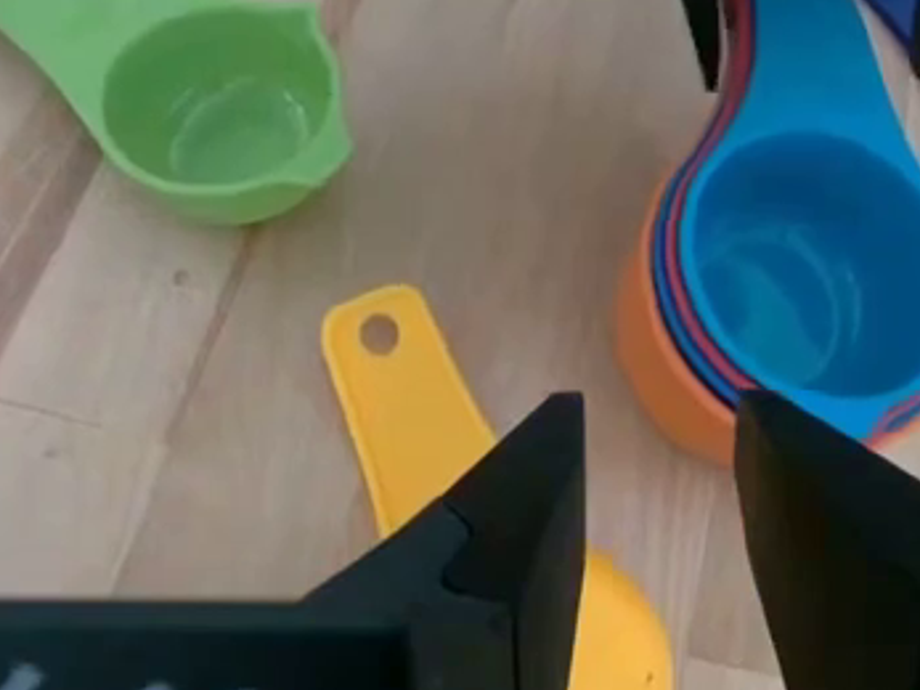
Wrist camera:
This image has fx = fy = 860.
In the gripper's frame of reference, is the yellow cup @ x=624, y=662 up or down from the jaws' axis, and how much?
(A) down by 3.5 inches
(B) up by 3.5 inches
(A)
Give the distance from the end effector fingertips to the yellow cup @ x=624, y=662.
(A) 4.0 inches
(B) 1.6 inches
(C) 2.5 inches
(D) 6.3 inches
(A)
